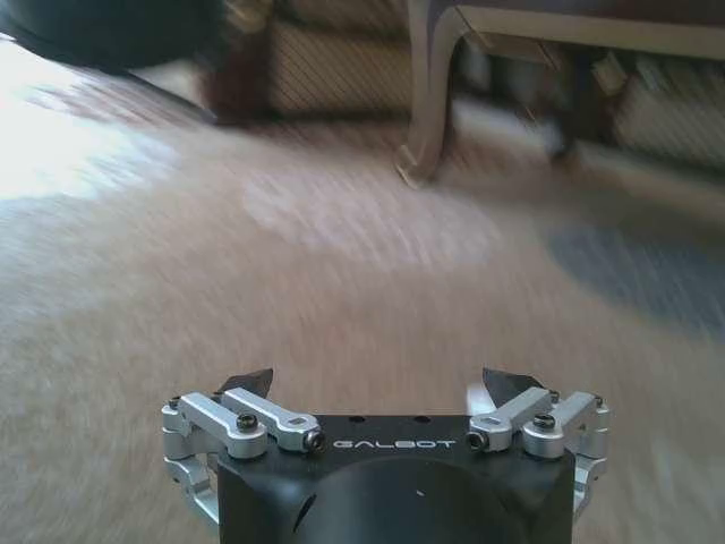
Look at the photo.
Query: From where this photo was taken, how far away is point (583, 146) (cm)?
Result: Approximately 147 cm.
